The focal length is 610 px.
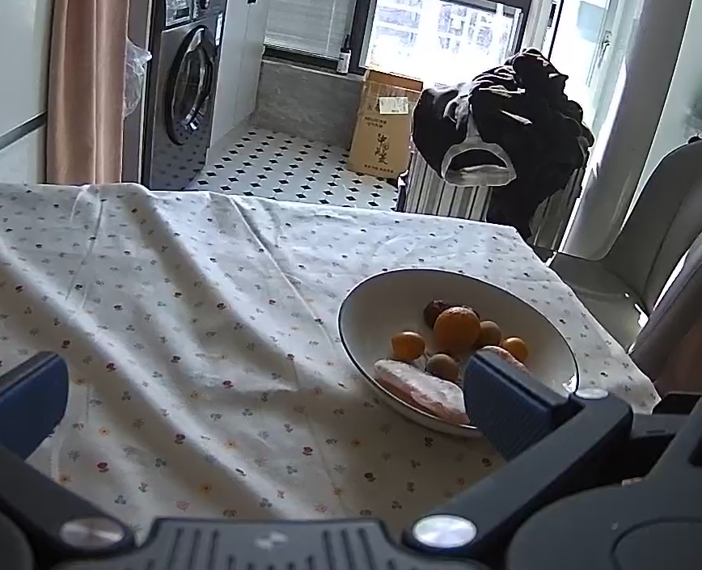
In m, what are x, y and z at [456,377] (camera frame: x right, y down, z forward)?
(0.086, 0.075, 0.477)

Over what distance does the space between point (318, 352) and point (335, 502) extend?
0.488ft

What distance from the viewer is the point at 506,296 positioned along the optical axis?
0.558 metres

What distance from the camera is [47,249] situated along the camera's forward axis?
0.521 m

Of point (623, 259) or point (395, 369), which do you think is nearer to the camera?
point (395, 369)

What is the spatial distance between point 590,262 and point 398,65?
182.8 centimetres

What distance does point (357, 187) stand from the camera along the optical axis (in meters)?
2.578

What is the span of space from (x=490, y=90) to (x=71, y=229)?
3.592 feet

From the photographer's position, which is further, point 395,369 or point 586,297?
point 586,297

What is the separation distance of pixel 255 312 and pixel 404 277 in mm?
139

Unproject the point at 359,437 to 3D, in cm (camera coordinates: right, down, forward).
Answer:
(0.8, 11.0, 42.3)

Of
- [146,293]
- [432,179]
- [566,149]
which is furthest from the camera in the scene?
[432,179]

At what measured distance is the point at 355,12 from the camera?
9.133ft

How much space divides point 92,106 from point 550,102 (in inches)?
42.99

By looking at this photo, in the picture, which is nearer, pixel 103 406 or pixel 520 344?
pixel 103 406

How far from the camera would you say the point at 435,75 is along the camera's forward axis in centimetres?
288.9

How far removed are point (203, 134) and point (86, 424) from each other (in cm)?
205.0

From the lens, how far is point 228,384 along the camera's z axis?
1.426ft

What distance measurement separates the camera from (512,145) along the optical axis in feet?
4.443

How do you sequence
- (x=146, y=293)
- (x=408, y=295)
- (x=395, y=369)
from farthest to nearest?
1. (x=408, y=295)
2. (x=146, y=293)
3. (x=395, y=369)

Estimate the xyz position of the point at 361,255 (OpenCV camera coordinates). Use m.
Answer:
(0.011, -0.031, 0.643)

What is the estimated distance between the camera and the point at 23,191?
0.598 metres

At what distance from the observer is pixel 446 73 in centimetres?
287.7
